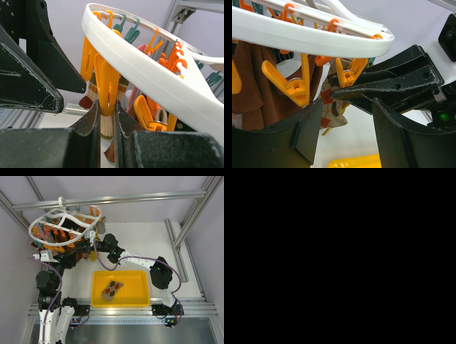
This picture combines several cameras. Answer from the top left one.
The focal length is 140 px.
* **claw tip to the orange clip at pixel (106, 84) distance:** 4.2 centimeters
